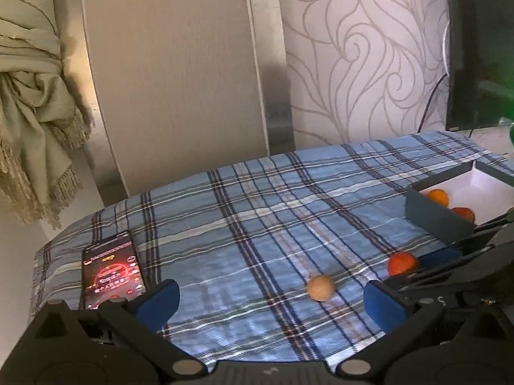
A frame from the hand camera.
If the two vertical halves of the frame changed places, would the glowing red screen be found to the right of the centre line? yes
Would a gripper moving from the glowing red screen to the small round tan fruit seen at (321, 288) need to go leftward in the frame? no
